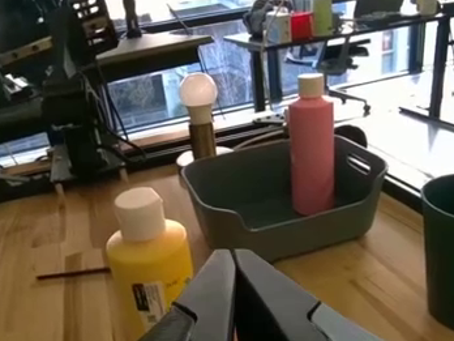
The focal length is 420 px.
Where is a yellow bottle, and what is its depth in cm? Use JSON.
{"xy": [148, 250], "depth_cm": 24.0}
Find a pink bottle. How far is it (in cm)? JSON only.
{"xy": [311, 114], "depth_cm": 46.0}
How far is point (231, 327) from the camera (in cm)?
7.0
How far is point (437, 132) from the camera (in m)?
2.871
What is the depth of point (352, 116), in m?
3.363
